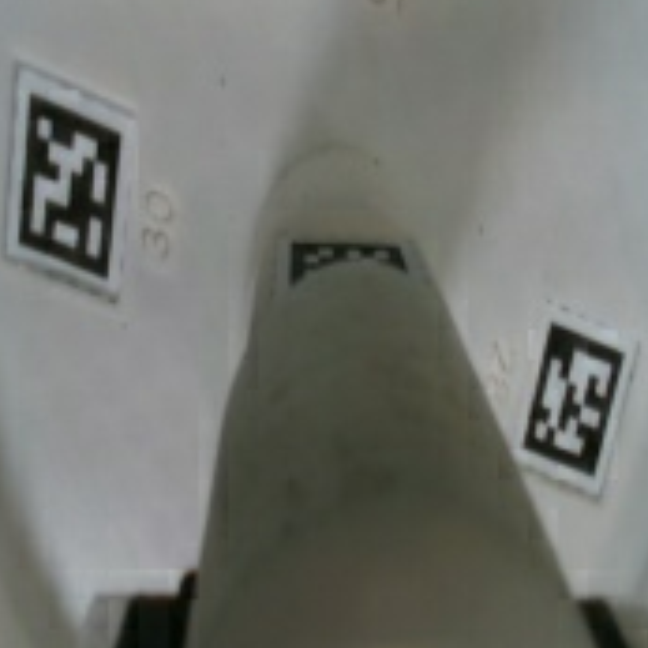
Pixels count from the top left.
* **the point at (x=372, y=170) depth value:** 13.7 cm
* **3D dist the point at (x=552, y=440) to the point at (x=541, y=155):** 4.2 cm
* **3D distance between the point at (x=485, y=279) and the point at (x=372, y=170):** 3.2 cm
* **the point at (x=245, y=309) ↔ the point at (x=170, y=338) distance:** 1.9 cm
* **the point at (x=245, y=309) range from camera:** 14.3 cm
